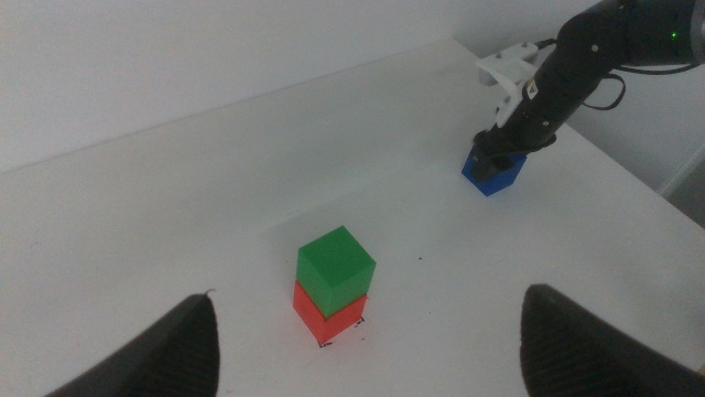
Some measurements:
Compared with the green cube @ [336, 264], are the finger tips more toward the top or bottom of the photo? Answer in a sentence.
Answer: The finger tips are closer to the bottom edge than the green cube @ [336, 264].
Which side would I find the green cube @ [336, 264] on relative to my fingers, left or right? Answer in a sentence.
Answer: In the photo, the green cube @ [336, 264] is found to the left of the gripper.
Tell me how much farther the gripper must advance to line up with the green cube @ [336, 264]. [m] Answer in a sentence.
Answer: The approach-axis offset between the TCP and the green cube @ [336, 264] is 0.282 m.
